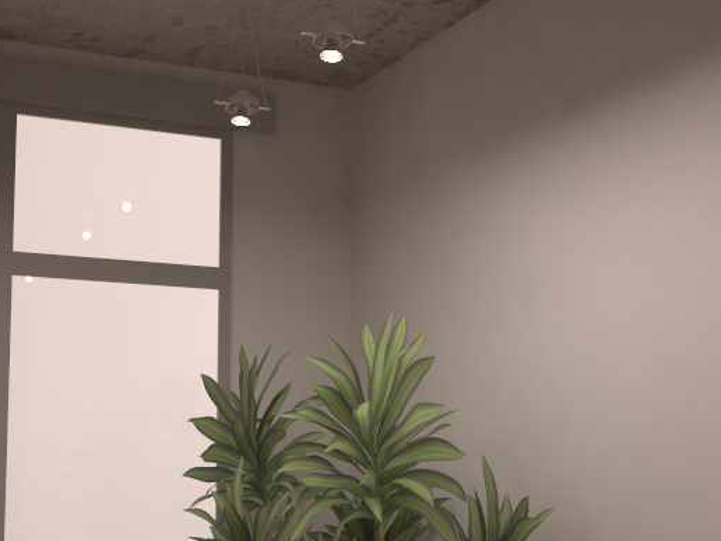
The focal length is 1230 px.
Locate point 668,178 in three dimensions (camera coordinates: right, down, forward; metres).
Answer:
(0.94, -0.28, 3.86)

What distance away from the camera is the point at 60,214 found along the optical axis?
523cm

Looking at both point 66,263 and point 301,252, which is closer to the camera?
point 66,263

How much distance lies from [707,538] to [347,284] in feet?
8.45

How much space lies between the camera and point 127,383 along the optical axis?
5246 millimetres

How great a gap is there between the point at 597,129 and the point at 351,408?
1251 millimetres

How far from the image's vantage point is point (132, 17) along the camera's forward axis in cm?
500

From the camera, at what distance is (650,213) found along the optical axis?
154 inches

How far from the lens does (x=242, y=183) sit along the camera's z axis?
5.63 metres

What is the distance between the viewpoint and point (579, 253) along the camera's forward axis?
13.9ft

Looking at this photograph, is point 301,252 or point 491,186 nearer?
point 491,186

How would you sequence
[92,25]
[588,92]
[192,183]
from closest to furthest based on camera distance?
[588,92] < [92,25] < [192,183]

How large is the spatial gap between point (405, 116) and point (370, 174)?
38cm

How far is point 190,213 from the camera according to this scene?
5.49 meters

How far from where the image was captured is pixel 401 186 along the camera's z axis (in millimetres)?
5419

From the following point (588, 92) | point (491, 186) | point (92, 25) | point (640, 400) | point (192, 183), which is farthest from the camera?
point (192, 183)

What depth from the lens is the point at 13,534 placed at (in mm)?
4932

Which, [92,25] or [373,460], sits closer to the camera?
[373,460]

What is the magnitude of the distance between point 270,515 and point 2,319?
4.66ft

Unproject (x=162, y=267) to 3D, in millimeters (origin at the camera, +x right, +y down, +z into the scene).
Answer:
(-868, -11, 5387)

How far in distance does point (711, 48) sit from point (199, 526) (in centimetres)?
292

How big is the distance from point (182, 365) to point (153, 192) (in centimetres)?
77

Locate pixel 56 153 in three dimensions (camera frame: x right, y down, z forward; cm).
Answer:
(-130, -50, 526)
